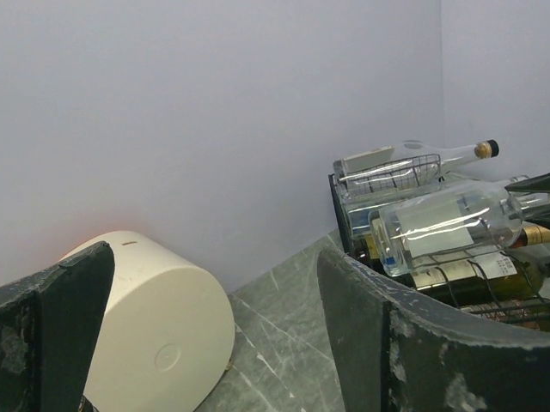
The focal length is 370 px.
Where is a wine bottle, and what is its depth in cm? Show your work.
Pixel: (467, 218)
Opposite edges: (466, 182), (484, 252)
Size in the image = √((484 − 466)² + (252 − 182)²) = 72 px
True size ≈ 9.8 cm
Distance from the camera = focal length × true size / size in the image = 370 × 9.8 / 72 = 50.4 cm
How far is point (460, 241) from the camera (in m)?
0.480
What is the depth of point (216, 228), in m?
0.679
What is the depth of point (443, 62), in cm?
79.0
